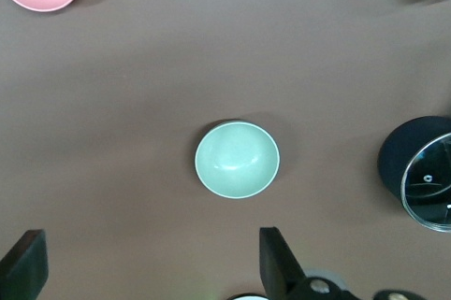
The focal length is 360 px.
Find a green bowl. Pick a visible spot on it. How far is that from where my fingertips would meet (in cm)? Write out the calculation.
Where the fingertips would meet: pixel (154, 233), depth ≈ 16.4 cm
Green bowl: pixel (237, 158), depth ≈ 62.7 cm
Ahead = object depth − fingertip depth = 62.7 − 16.4 = 46.3 cm
Right of the fingertips ≈ 11.3 cm
Down from the fingertips ≈ 3.9 cm
Distance = √(ahead² + right² + down²) = √(46.3² + 11.3² + 3.9²) = 47.8 cm
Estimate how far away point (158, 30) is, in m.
0.584
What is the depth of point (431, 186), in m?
0.555
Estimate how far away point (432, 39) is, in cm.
56.8
